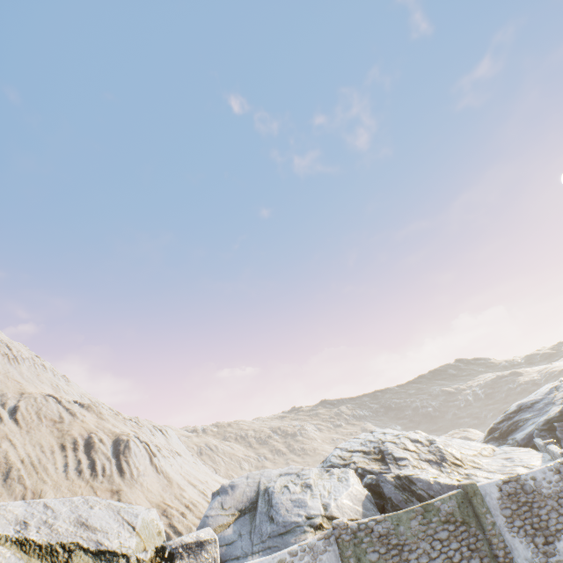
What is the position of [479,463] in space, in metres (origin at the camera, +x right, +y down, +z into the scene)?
(14.02, 12.84, 19.89)

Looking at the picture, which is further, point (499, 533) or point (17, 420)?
point (17, 420)

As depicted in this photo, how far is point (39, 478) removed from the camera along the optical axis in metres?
27.5

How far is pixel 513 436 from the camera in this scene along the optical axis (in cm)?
2716

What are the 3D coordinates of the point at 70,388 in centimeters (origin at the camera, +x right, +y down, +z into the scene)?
(-4402, 2233, 5881)

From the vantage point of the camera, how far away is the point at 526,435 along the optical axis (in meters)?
24.5

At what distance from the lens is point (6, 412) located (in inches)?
1446

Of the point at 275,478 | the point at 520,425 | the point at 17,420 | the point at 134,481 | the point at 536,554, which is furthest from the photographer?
the point at 17,420

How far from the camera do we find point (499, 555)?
11.7 meters

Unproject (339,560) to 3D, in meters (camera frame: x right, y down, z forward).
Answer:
(2.39, 11.60, 11.69)

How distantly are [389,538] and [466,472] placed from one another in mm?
10422

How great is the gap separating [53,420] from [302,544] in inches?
1639

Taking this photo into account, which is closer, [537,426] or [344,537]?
[344,537]

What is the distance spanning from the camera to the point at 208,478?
44281mm

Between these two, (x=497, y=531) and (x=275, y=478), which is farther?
(x=275, y=478)

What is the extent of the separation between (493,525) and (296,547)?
28.3 feet

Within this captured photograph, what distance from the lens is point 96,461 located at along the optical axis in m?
31.5

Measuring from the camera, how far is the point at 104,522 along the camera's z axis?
11.7 metres

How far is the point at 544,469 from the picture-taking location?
44.5ft

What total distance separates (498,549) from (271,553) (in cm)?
956

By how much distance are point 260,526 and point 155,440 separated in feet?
129

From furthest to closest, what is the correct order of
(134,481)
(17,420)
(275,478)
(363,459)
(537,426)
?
1. (17,420)
2. (134,481)
3. (537,426)
4. (363,459)
5. (275,478)

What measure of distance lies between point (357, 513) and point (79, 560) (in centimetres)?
1219
